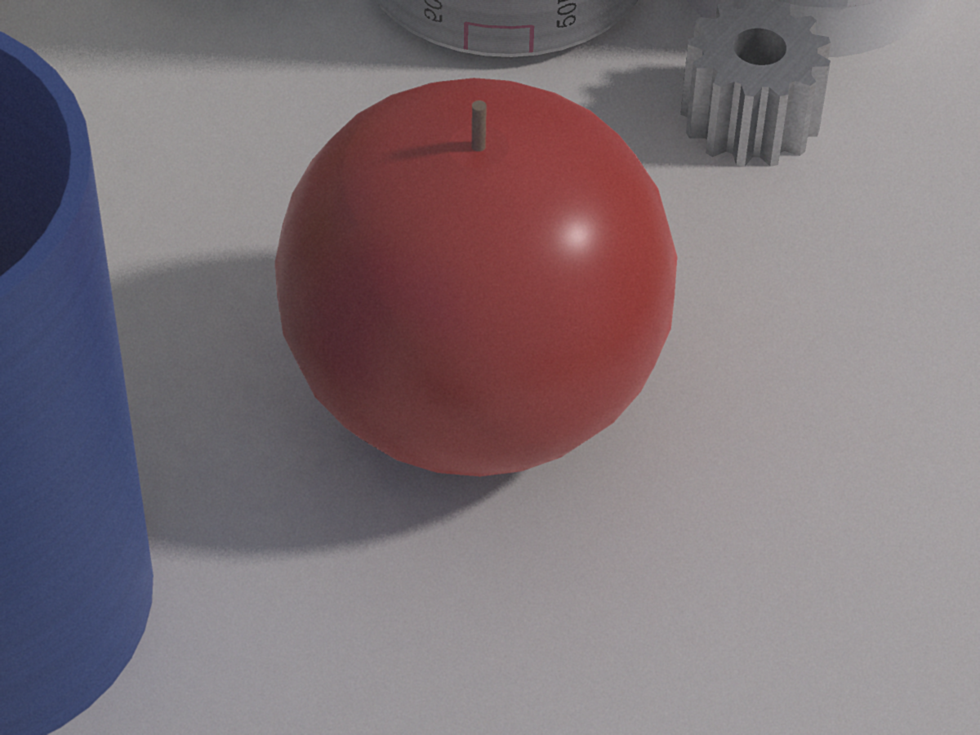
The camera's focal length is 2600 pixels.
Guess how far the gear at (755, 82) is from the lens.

541 mm.

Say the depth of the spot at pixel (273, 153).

555 mm.

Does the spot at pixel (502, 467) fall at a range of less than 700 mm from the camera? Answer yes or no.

Yes.

